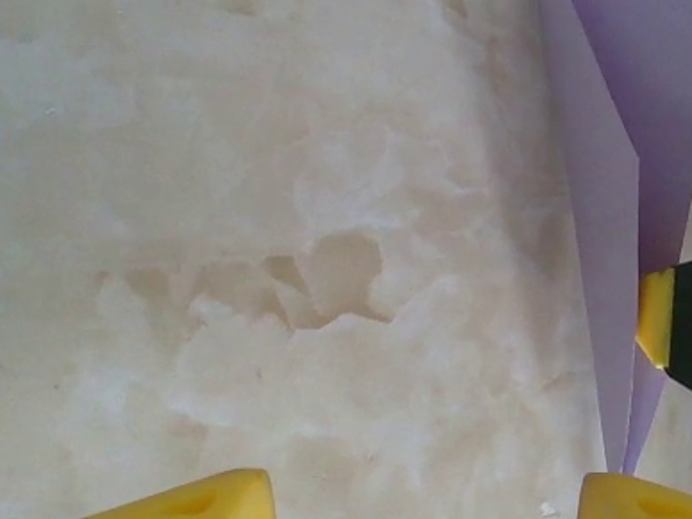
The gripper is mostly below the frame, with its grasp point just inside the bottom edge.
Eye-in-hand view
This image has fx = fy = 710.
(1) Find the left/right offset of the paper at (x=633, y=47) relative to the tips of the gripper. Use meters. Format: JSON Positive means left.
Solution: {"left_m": -0.077}
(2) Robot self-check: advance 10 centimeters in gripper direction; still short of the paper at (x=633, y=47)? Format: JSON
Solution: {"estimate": true}
